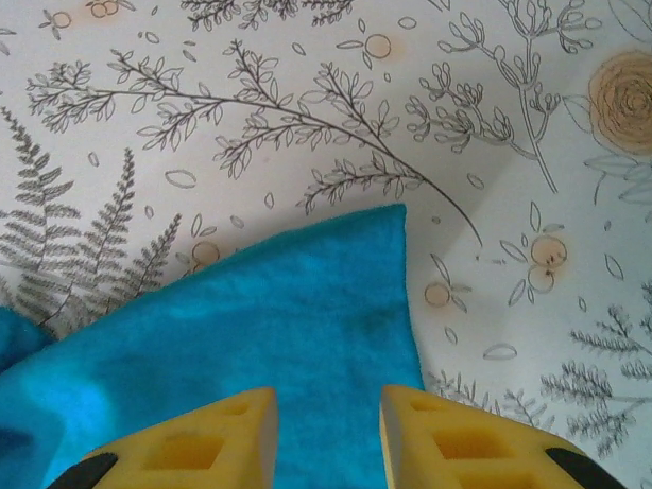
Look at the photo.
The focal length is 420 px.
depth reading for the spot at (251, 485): 0.06 meters
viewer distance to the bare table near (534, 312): 0.14 meters
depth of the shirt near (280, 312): 0.13 meters
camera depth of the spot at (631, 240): 0.15 meters
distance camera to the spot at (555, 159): 0.15 meters
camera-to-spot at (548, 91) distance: 0.15 meters
